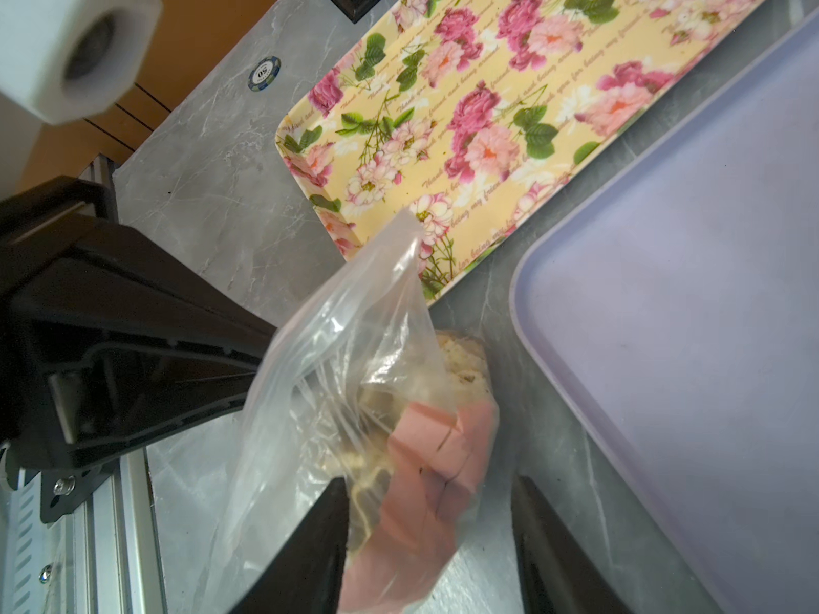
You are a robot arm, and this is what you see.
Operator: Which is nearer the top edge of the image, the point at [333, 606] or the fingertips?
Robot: The fingertips are closer to the top edge than the point at [333, 606].
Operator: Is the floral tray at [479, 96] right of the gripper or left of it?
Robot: Right for the floral tray at [479, 96].
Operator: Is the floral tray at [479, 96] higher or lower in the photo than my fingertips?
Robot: The floral tray at [479, 96] is higher in the photo.
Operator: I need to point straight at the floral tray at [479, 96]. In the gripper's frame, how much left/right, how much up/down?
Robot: You'd move 3.0cm right and 9.8cm up.
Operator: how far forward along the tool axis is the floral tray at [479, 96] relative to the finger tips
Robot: 18.8cm ahead.
